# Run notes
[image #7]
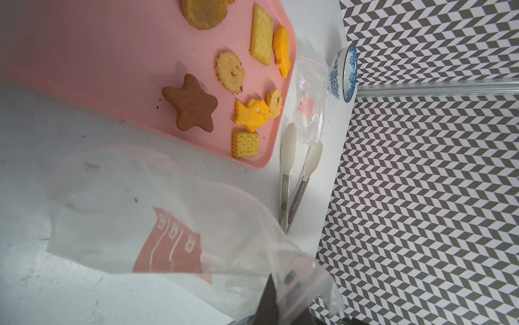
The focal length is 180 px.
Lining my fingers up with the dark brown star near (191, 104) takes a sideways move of 8.6 centimeters to the left.
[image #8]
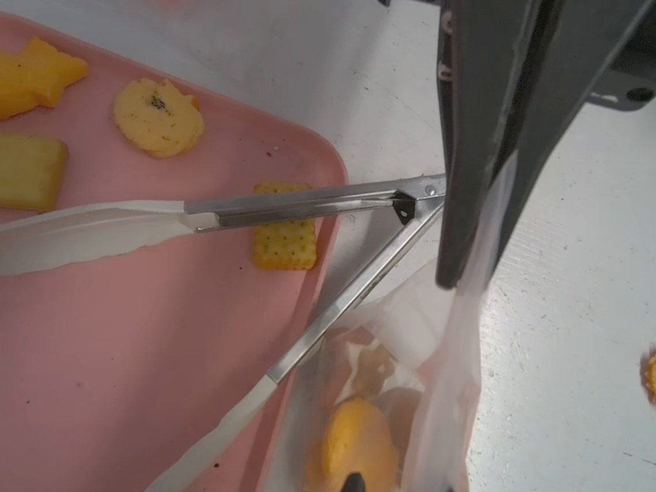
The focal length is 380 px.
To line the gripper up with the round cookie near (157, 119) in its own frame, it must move 6.0 centimeters up.
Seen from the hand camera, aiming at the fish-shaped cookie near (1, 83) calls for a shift up.
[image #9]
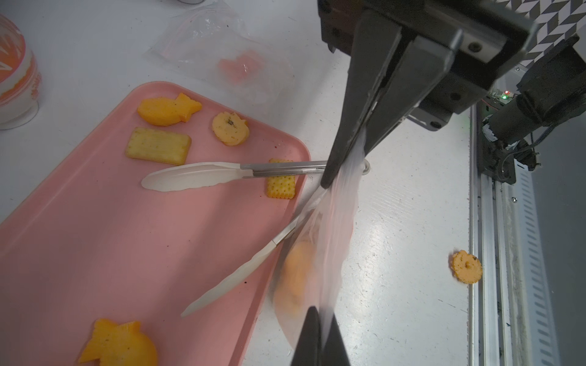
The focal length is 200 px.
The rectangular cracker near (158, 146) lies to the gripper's left.
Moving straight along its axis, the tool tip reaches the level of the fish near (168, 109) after 19.6 centimeters.
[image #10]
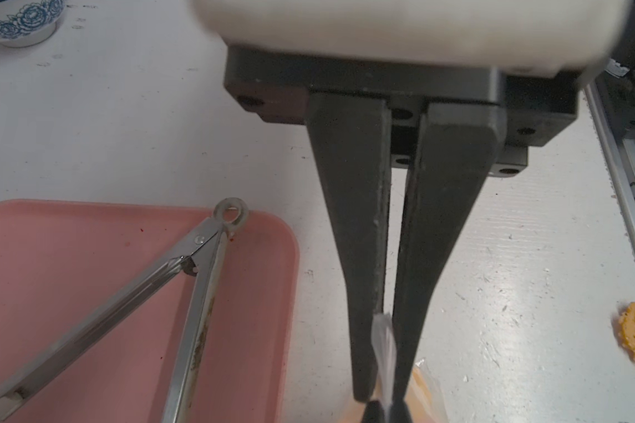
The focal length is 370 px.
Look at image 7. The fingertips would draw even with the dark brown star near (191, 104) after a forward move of 13.6 centimeters.
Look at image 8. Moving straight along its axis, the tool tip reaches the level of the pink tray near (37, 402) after 6.2 centimeters.
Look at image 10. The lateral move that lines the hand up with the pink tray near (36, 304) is 20.5 centimeters to the left.
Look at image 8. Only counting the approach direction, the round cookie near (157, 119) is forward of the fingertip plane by 15.8 centimeters.
